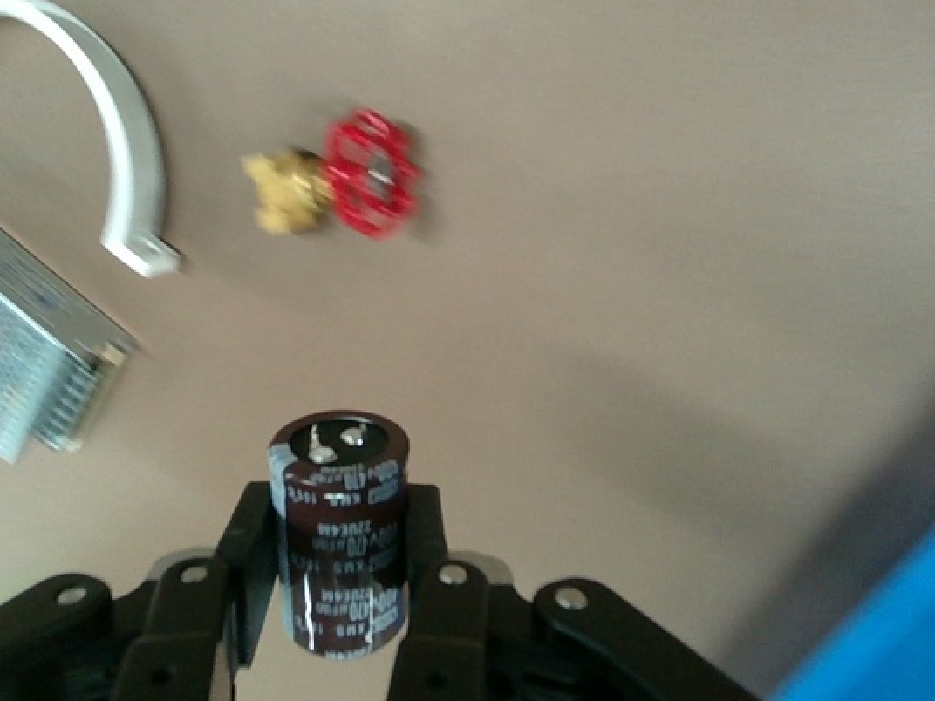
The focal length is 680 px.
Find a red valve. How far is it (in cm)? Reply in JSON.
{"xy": [368, 175], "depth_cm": 26.6}
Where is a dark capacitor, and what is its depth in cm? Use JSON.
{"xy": [341, 529], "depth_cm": 13.5}
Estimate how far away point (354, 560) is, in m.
0.137
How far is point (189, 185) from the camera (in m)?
0.337
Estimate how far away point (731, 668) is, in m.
0.327
